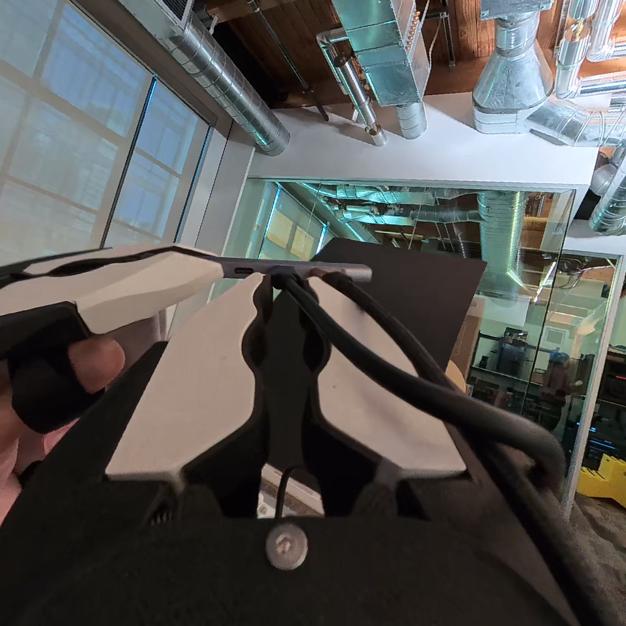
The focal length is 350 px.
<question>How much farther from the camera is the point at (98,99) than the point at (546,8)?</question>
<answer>About 0.92 m.</answer>
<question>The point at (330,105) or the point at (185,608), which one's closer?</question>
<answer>The point at (185,608).</answer>
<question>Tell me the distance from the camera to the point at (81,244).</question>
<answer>About 2.80 m.</answer>
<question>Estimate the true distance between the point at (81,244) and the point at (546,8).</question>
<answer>About 3.37 m.</answer>
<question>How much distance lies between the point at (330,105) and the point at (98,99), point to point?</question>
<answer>About 2.06 m.</answer>
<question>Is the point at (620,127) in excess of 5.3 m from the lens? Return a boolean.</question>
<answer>False</answer>
